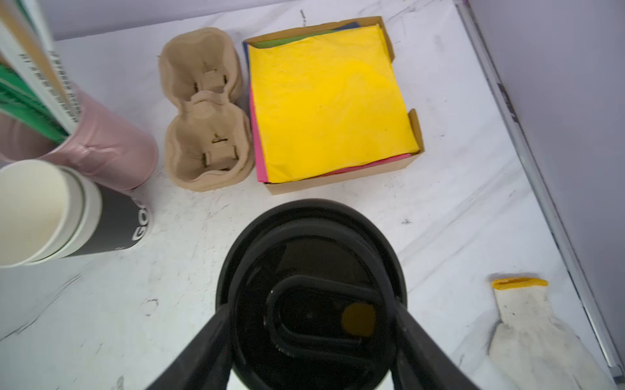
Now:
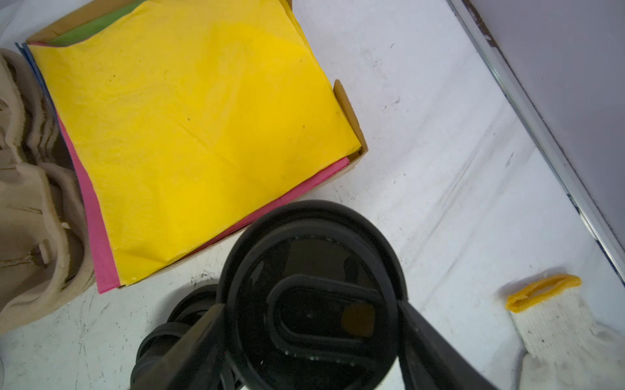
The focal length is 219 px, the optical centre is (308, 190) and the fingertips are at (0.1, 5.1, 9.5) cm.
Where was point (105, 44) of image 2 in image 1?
[281, 53]
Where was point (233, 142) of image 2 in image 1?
[342, 126]
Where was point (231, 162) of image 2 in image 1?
[338, 137]
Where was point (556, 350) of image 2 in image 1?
[522, 323]
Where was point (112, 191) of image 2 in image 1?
[269, 133]
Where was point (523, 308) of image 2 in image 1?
[503, 288]
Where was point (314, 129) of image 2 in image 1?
[392, 132]
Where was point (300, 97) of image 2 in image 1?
[388, 112]
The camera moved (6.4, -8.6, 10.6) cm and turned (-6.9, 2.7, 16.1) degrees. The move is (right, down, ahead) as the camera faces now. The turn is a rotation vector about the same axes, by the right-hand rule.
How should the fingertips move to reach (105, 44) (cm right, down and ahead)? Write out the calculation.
Match in image 1: (281, 53)
Lens distortion: small
With the camera's turn undone = (281, 53) rotated by (6.9, -2.7, -16.1) degrees = (223, 28)
Shift in x = 223 - 105 = 118 px
Pixels from centre = 223 - 308 = -85 px
Depth = (focal length × move right - pixels from centre × move ahead) / shift = (219 × 6.4 - (-85) × 10.6) / 118 = (1401.6 - (-901)) / 118 = 2302.6 / 118 = 19.5 cm
Right of the camera ≈ -18.1 cm
Down from the camera ≈ -12.2 cm
From the fingertips = (right, down, depth) - fingertips = (-18.1, -12.2, 19.5) - (0.1, 5.1, 9.5) = (-18.2, -17.3, 10.0) cm
Between the fingers? no
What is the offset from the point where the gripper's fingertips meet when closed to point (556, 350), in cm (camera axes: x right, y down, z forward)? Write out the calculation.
Match in image 1: (522, 323)
Lens distortion: small
With the camera's turn undone = (522, 323) rotated by (6.9, -2.7, -16.1) degrees = (516, 229)
Shift in y = 229 - 350 = -121 px
Pixels from centre = 229 - 190 = 39 px
Depth = (focal length × move down - pixels from centre × move ahead) / shift = (219 × (-8.6) - 39 × 10.6) / (-121) = (-1883.4 - 413.4) / (-121) = -2296.8 / (-121) = 19.0 cm
Right of the camera ≈ 21.5 cm
Down from the camera ≈ 13.0 cm
From the fingertips = (right, down, depth) - fingertips = (21.5, 13.0, 19.0) - (0.1, 5.1, 9.5) = (21.4, 7.9, 9.5) cm
Between the fingers? no
